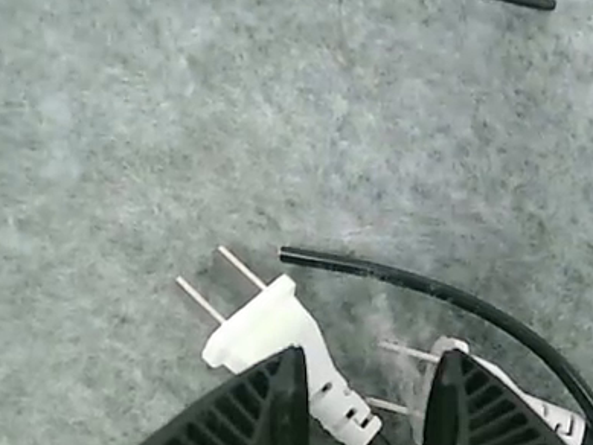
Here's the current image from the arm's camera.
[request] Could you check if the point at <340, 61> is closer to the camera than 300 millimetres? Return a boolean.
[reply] true
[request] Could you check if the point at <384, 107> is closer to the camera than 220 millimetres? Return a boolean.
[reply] true
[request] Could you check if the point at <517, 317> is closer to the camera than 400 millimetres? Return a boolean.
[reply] true
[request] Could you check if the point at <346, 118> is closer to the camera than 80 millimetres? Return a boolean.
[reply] false
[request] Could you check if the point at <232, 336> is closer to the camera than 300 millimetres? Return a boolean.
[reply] true
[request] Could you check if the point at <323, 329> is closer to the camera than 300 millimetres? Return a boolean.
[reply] true
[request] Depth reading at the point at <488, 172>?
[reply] 176 millimetres
